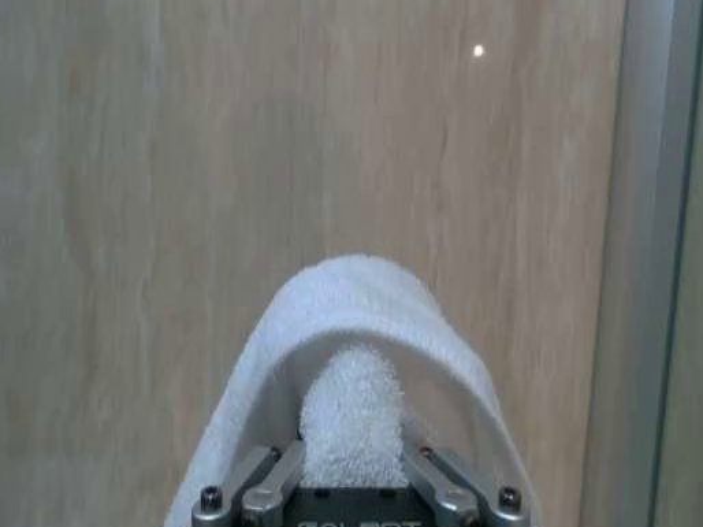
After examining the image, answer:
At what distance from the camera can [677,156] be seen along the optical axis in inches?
13.69

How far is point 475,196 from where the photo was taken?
1.196 feet

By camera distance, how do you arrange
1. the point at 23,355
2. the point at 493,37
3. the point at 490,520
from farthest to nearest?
the point at 493,37 → the point at 23,355 → the point at 490,520

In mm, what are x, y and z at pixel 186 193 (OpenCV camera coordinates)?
(-123, -39, 323)

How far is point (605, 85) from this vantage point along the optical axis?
0.380 meters

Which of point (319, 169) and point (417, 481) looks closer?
point (417, 481)

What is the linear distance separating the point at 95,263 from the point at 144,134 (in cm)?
8.0

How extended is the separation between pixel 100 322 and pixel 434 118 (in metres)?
0.281

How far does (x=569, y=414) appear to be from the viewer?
387mm

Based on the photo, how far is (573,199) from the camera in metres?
0.381

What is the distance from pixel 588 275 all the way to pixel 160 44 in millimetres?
367

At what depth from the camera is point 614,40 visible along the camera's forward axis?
38.0 cm

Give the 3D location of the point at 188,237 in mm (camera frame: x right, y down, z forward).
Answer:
(-123, -15, 325)

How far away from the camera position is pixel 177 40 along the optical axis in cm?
31.8

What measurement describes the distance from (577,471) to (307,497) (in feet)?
1.101

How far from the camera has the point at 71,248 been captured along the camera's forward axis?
12.24 inches

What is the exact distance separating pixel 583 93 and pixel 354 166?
195 mm

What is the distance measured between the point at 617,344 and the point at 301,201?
0.264m

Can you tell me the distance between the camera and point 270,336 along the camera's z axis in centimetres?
17.8

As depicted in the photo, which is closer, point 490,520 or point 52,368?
point 490,520

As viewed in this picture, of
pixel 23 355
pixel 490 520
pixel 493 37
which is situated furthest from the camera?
pixel 493 37

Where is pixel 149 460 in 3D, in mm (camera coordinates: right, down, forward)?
(-156, 114, 326)

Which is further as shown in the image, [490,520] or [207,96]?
[207,96]
